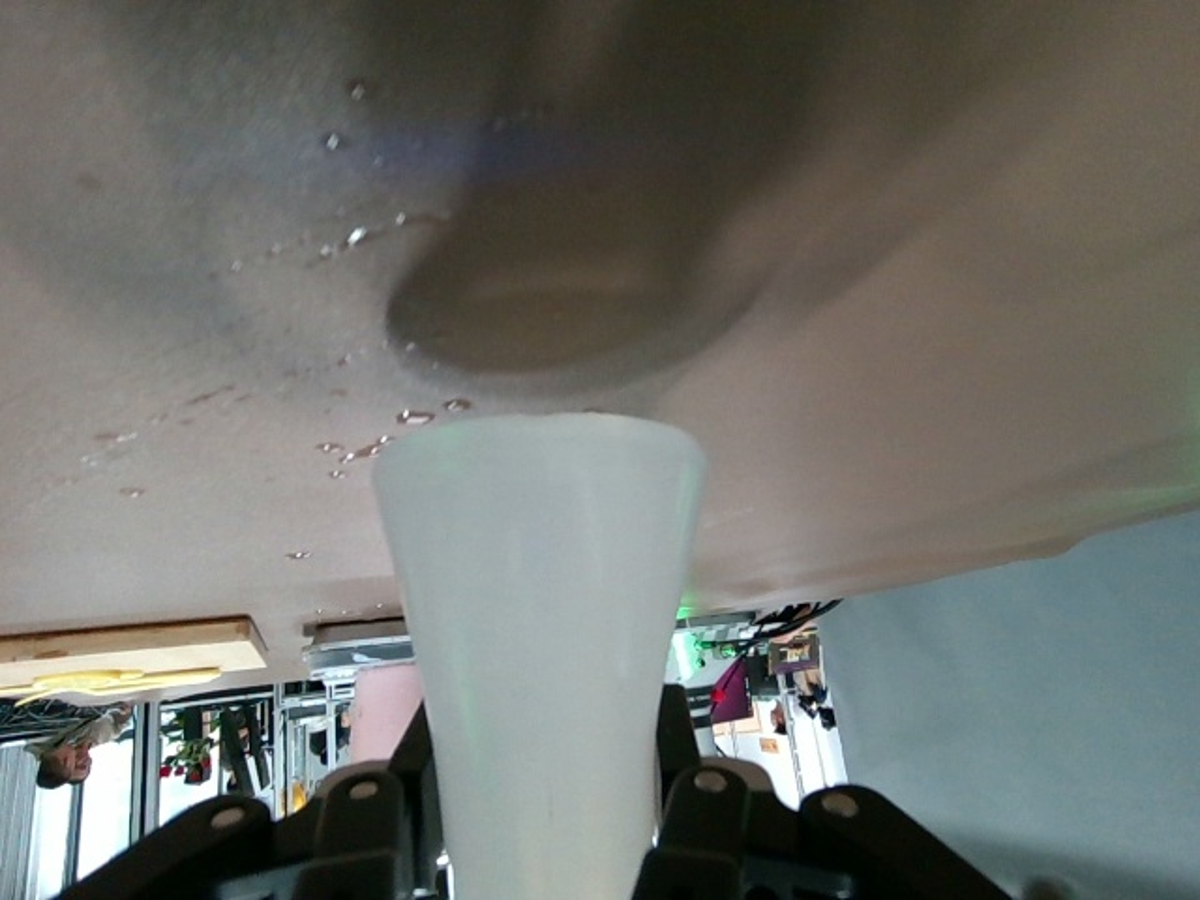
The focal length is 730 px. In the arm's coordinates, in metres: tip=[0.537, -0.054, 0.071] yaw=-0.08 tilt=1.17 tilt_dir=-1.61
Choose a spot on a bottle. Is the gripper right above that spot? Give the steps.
Bottle: at (540, 563)
Going straight down, the gripper lands at: (529, 408)
Error right in the picture ≈ 0.003 m
Error up in the picture ≈ 0.051 m, ignoring height (the point only appears below the landing spot because of the viewpoint)
Picture right, in the arm's axes = (cos(yaw), sin(yaw)) = (cos(-0.08), sin(-0.08)) = (0.997, -0.080)
Picture up, in the arm's axes = (-sin(yaw), cos(yaw)) = (0.080, 0.997)
Move = error right × picture right + error up × picture up = 0.003 × (0.997, -0.080) + 0.051 × (0.080, 0.997) = (0.007, 0.051) m
Target = tip + move = (0.537, -0.054) + (0.007, 0.051) = (0.544, -0.003) m
Distance to move = √(0.007² + 0.051²) = 0.051 m
Lined up (within 0.02 m)? 0.051 ≥ 0.02, so no
